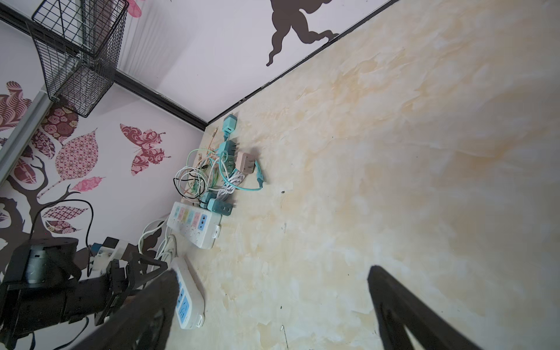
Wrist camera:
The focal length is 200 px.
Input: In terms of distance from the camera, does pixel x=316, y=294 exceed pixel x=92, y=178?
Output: No
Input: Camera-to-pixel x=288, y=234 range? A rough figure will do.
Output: 0.31 metres
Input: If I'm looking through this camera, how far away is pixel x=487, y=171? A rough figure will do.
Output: 0.17 metres
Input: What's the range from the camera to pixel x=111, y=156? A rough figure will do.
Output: 0.67 metres
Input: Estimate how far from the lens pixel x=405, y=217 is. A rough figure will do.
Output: 0.20 metres
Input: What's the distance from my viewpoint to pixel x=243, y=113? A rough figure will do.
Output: 0.60 metres
